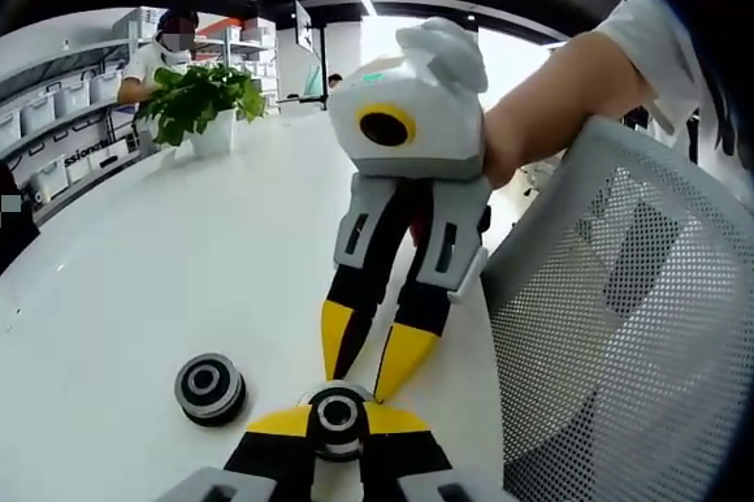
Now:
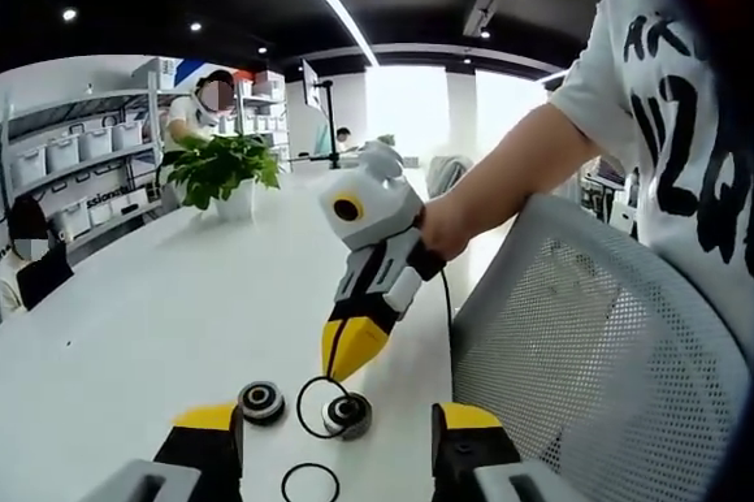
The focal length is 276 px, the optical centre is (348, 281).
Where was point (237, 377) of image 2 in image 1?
[183, 346]
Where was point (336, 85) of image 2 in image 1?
[329, 31]
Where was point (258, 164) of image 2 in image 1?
[238, 93]
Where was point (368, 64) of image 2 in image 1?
[365, 13]
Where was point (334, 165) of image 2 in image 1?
[324, 107]
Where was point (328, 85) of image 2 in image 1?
[321, 27]
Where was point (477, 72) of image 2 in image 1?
[481, 29]
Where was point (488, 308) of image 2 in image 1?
[531, 257]
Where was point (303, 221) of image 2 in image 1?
[287, 154]
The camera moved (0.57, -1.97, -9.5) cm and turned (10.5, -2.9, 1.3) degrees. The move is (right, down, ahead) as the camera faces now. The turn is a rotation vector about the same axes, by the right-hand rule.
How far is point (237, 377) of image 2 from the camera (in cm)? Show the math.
Match in image 1: (183, 346)
Lens distortion: too large to triangulate
Depth by eye ~ 26.6 cm
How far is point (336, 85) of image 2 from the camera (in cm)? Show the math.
Match in image 1: (329, 31)
Lens distortion: too large to triangulate
Depth by eye ~ 458.8 cm
